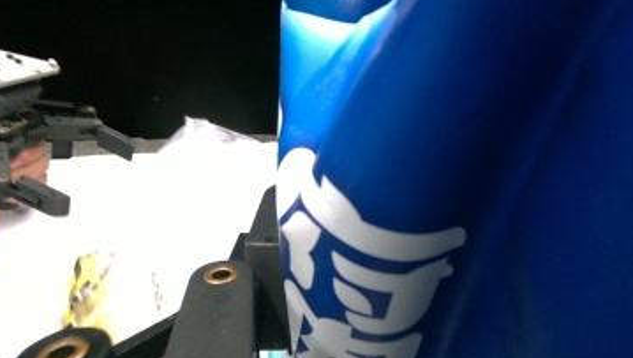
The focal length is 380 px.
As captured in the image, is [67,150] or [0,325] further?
[67,150]

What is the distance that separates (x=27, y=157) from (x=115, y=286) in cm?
16.0

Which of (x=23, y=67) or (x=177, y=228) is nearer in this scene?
(x=23, y=67)

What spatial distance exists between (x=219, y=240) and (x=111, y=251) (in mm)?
110

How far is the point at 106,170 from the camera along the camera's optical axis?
19.13 inches

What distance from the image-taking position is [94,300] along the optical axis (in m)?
0.31

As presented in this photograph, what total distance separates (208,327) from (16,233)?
44.8 cm

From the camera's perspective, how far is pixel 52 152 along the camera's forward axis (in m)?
0.39

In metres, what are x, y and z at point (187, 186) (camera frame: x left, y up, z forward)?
(0.143, -0.008, 0.428)

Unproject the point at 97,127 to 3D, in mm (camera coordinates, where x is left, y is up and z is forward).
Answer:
(220, 51, 389)

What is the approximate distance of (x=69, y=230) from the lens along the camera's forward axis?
41.2 cm

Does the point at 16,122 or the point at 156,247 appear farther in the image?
the point at 156,247

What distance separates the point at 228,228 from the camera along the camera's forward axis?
44.2 centimetres

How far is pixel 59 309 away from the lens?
1.144ft

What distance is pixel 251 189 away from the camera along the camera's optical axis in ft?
1.56

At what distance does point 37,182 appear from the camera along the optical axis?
0.33 meters

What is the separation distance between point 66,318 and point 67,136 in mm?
174
